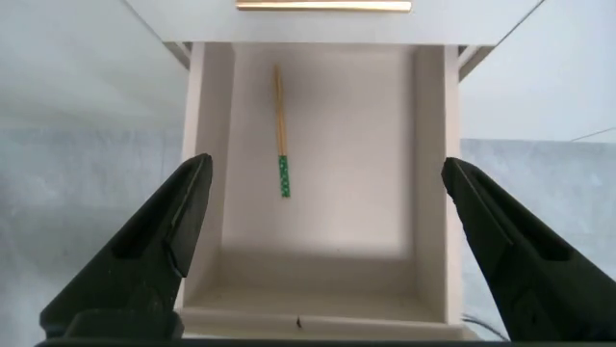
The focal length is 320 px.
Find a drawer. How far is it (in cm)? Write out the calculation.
Location: (444, 22)
Edge pixels: (145, 22), (518, 22)
Apparent span = 518 − 145 = 373 px
Real span ≈ 37.6 cm
Depth = focal length × real span ÷ apparent span = 320 × 37.6 ÷ 373 = 32.3 cm
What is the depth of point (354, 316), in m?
0.392
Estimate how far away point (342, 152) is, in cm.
53.5
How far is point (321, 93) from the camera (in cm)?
54.4
